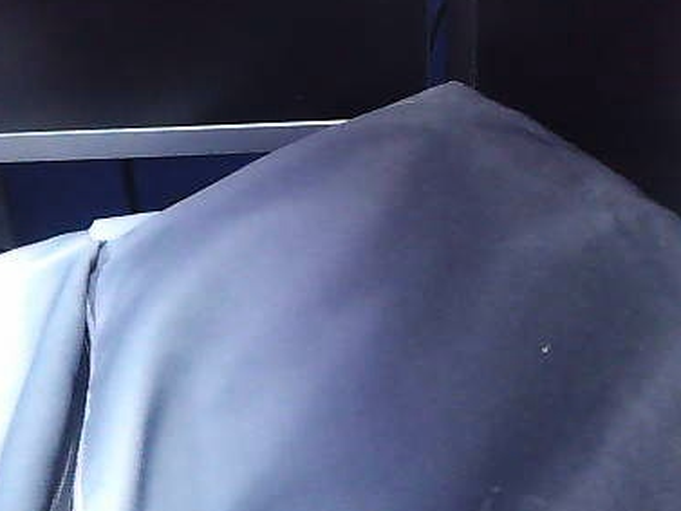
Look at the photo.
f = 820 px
Input: Verify: the surface at (24, 174) has smaller depth from the camera than the surface at (591, 44). Write 1 for yes and 0 for no.
Output: 0
Input: What's the camera depth reading for the surface at (439, 0) in meters? A rough figure will do.
Output: About 0.46 m.
Input: Can you estimate how far the surface at (508, 20) is from the surface at (24, 174) in meters? A rough figure will do.
Output: About 0.33 m.
Input: Estimate depth: the surface at (634, 118). Measure in meters. A rough figure will do.
Output: About 0.42 m.
Input: How far into the scene is the surface at (604, 102), counting from the camera in meters? A rough figure will do.
Output: About 0.42 m.
Input: Depth of the surface at (508, 20) from the viewer in meters? A rough figure will do.
Output: About 0.42 m.
Input: Work out how far the surface at (634, 118) is from the surface at (591, 44). Measure in meters. A rough figure will do.
Output: About 0.04 m.
